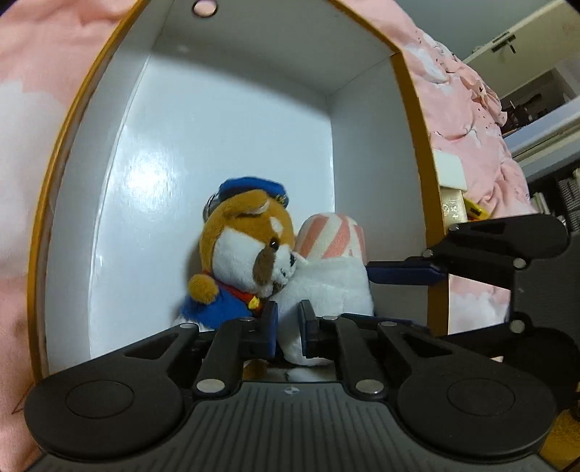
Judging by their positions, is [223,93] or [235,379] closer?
[235,379]

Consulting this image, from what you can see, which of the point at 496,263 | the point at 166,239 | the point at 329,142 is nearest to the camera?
the point at 496,263

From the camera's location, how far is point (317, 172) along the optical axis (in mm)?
254

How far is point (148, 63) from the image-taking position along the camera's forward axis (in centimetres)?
17.3

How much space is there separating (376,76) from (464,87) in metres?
0.964

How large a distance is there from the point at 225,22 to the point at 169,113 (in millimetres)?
99

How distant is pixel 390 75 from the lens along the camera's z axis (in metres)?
0.217

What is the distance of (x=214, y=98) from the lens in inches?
8.14

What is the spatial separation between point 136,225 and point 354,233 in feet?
0.502

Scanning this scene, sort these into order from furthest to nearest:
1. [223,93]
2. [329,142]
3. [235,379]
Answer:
[329,142], [223,93], [235,379]

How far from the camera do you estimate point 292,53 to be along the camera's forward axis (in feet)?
0.724

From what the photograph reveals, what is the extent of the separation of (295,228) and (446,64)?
1038mm

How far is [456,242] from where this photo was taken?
0.161m

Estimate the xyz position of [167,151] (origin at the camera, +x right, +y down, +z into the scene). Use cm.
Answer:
(-9.3, -6.8, 18.0)

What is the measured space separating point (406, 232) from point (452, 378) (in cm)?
16.1

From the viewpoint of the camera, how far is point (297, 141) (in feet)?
0.812

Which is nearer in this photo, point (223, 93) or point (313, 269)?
point (313, 269)

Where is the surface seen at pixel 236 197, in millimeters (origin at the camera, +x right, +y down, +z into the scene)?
(-32, -26, 155)

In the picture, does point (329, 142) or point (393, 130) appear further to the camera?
point (329, 142)

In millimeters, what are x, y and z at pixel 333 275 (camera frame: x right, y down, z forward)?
(27, 22, 172)

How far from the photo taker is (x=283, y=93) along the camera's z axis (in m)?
0.249

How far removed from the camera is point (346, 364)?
71mm

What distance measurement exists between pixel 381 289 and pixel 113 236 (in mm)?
206
